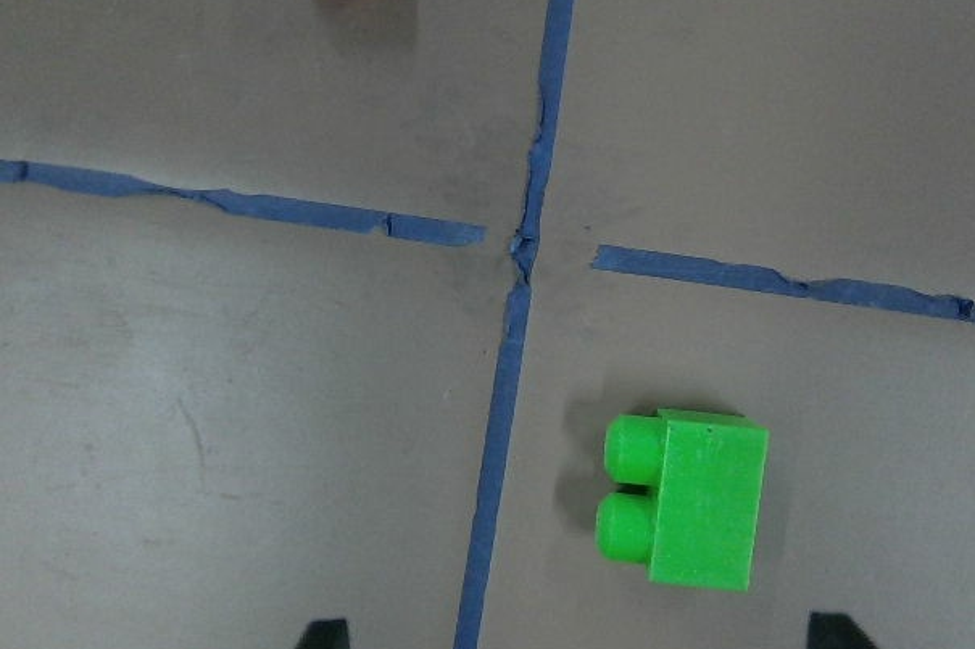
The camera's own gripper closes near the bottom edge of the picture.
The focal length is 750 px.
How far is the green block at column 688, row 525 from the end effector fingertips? 13.0 centimetres.
